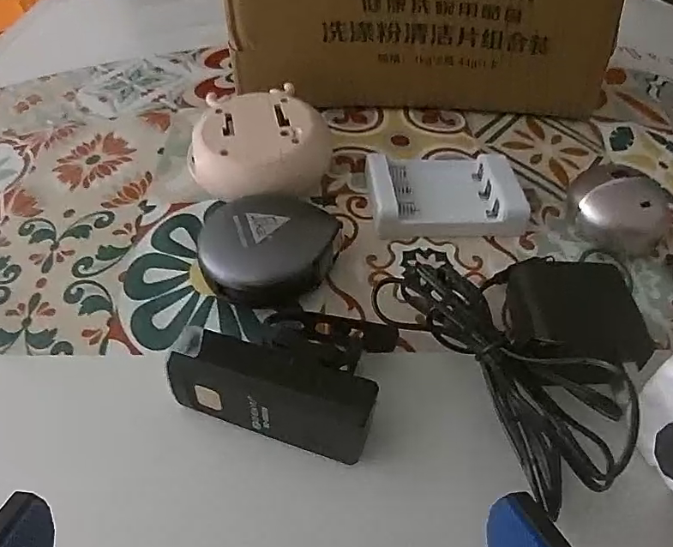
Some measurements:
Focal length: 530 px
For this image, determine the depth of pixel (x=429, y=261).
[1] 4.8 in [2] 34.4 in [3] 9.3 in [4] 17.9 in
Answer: [3] 9.3 in
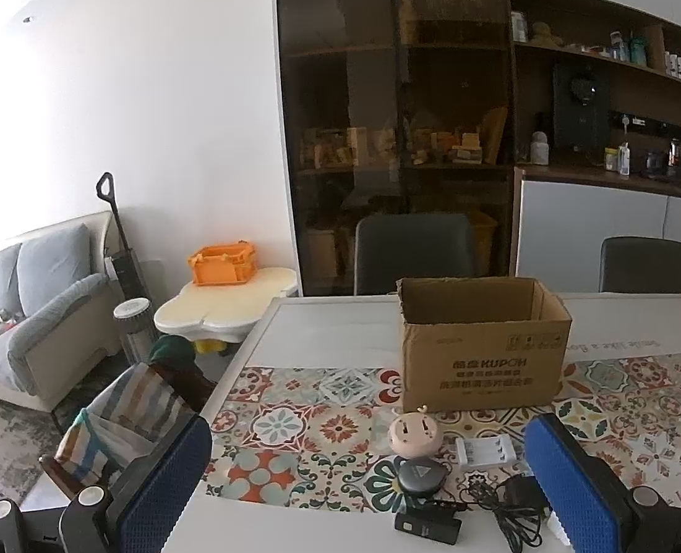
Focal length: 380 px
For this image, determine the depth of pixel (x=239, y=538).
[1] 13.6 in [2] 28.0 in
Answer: [1] 13.6 in
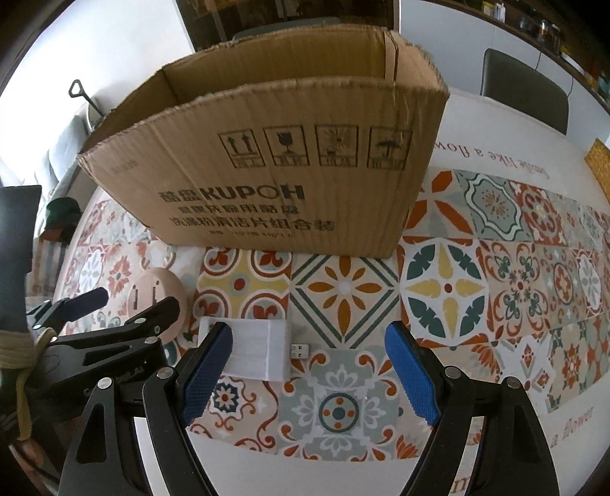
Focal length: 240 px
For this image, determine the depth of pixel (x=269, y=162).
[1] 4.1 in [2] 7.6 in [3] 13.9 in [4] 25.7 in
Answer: [1] 4.1 in
